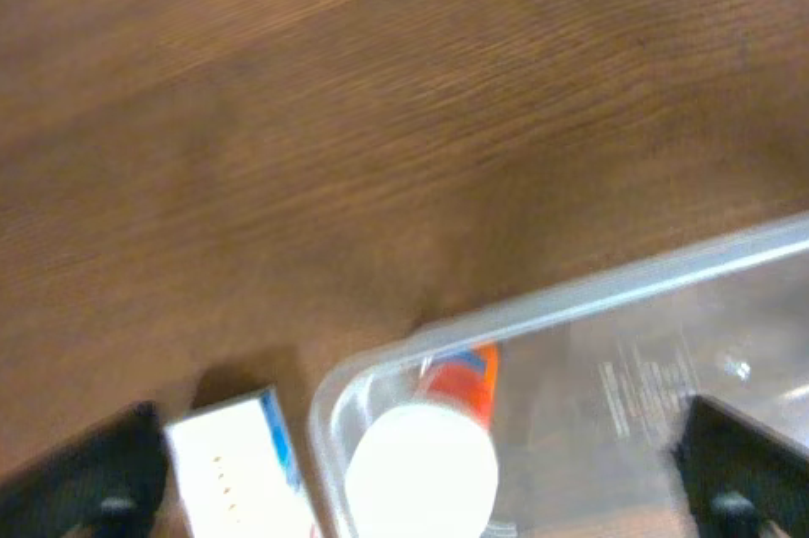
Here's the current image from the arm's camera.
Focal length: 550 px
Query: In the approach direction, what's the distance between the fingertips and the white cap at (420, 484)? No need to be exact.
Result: 2 cm
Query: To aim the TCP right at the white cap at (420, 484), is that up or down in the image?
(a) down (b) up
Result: (a) down
